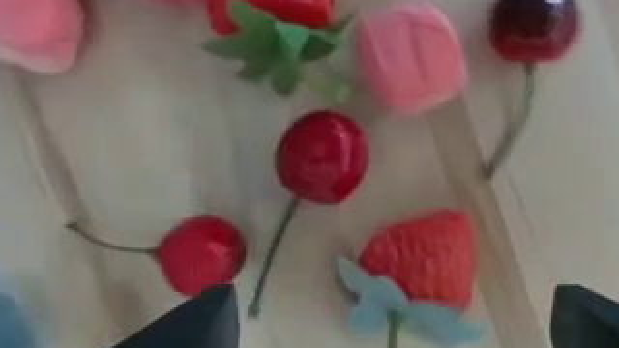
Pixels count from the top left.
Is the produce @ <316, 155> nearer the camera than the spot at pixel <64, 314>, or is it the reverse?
The produce @ <316, 155>.
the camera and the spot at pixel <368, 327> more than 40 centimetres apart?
No.
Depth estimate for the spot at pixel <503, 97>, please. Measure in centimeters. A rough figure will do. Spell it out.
Eighteen centimetres.
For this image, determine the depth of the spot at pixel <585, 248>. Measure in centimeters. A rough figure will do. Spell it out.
Eighteen centimetres.
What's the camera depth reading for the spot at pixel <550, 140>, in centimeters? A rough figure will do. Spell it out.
Eighteen centimetres.
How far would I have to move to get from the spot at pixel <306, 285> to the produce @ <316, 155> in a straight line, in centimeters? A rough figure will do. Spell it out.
Four centimetres.
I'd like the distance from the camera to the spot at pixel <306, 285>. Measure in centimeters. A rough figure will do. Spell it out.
Nineteen centimetres.
